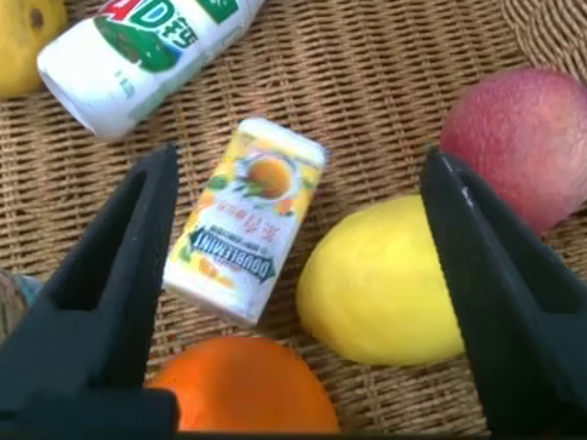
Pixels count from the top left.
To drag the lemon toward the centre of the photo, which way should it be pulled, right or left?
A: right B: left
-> B
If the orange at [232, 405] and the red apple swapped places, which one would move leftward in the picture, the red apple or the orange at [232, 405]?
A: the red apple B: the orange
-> A
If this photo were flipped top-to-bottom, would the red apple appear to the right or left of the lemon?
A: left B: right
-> B
